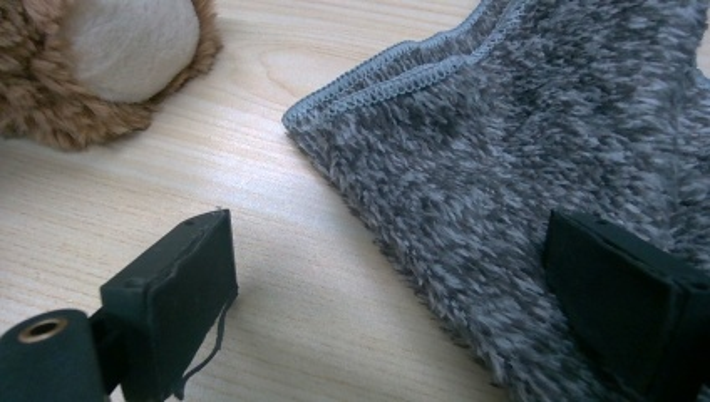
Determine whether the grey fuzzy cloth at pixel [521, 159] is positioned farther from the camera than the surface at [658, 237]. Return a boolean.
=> True
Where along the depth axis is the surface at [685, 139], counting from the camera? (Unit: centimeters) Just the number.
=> 9.9
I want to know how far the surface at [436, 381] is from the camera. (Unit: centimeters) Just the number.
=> 9.1
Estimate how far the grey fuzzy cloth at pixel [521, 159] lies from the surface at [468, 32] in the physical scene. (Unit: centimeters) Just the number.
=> 7.0
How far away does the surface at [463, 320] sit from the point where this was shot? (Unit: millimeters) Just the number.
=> 84
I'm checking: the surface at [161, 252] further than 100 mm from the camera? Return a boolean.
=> False
